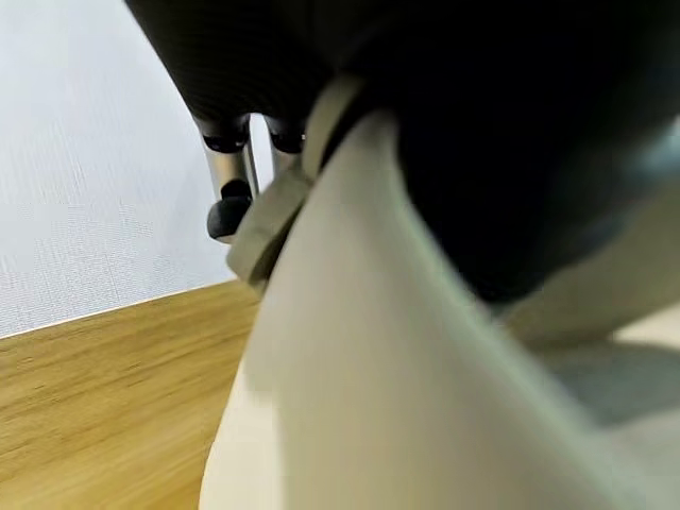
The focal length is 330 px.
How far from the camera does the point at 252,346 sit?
0.261 feet

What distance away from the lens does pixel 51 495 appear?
0.083 m

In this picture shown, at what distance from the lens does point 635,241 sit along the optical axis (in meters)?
0.099

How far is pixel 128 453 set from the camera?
96 mm

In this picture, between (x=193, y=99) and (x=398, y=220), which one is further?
(x=193, y=99)

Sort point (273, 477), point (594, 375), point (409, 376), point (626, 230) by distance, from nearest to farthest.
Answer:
1. point (409, 376)
2. point (273, 477)
3. point (626, 230)
4. point (594, 375)

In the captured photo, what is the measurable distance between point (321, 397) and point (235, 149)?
0.262 feet

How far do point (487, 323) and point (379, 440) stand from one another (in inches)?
1.39

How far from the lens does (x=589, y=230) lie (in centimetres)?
5.3

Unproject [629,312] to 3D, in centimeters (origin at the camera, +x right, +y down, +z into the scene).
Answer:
(10.4, 1.4, 12.3)

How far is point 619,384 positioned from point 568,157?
0.129m

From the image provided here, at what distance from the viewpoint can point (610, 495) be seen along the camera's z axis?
8.1 cm

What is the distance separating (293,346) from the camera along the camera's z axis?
6.9cm

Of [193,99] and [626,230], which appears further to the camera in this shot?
[626,230]

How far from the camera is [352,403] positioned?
65mm

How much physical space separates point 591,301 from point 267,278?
0.373ft

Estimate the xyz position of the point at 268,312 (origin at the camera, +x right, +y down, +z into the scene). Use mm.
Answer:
(-18, 8, 74)

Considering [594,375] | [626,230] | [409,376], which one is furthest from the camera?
[594,375]

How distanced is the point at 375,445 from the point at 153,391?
0.089m

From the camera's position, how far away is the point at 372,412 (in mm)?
63

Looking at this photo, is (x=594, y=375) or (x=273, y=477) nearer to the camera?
(x=273, y=477)

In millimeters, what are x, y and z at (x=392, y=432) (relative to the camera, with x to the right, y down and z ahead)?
(8, 29, 61)
